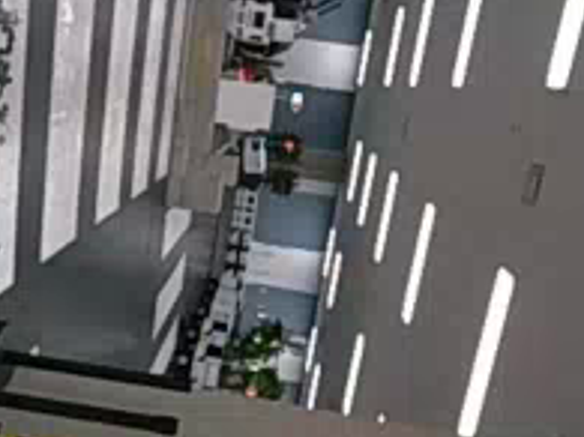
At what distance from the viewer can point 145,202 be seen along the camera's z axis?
565.1 centimetres

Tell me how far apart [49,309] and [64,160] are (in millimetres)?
835

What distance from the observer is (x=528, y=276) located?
397.7cm

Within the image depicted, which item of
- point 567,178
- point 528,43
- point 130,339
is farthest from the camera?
point 130,339

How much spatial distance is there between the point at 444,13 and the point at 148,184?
4.05 m

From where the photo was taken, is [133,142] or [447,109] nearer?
[133,142]

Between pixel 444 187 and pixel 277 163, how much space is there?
8.68 m

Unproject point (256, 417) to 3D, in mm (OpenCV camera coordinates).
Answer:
(-175, 946, 3032)

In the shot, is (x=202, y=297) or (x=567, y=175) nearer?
(x=567, y=175)

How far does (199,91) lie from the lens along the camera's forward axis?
7125 millimetres

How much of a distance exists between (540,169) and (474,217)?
3.799 feet

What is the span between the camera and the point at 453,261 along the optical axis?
5.55 meters

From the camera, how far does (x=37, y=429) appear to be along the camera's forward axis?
2.53m

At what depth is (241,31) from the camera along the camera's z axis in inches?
352.17

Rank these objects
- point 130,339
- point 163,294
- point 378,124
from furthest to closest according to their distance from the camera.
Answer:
point 378,124 → point 163,294 → point 130,339

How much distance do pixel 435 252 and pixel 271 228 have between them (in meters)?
9.03

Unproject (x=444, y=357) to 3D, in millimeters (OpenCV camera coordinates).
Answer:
(1216, 1131, 5314)

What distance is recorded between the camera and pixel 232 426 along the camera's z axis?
2910mm

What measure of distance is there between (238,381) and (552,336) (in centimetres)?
764.9

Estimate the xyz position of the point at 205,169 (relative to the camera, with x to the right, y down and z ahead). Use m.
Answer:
(-0.995, -0.552, 7.318)

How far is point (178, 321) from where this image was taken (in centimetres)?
916.7

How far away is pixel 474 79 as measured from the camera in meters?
5.91
